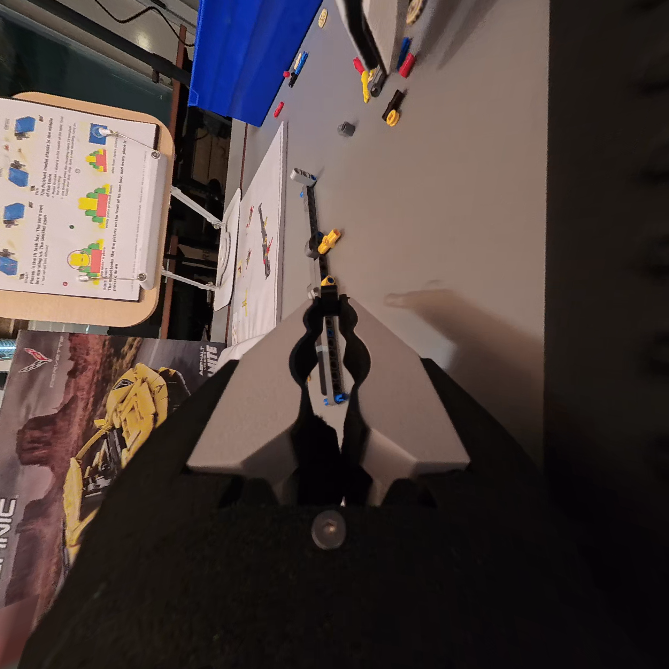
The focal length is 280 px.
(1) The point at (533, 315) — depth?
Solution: around 10.0 centimetres
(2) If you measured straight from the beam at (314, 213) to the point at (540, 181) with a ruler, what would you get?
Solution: around 18.5 centimetres
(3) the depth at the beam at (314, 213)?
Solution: around 25.3 centimetres
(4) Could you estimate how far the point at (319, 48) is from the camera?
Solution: around 28.1 centimetres
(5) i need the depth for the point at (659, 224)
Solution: around 6.2 centimetres
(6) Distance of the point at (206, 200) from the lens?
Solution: around 218.1 centimetres
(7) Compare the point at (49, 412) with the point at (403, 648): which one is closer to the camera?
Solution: the point at (403, 648)
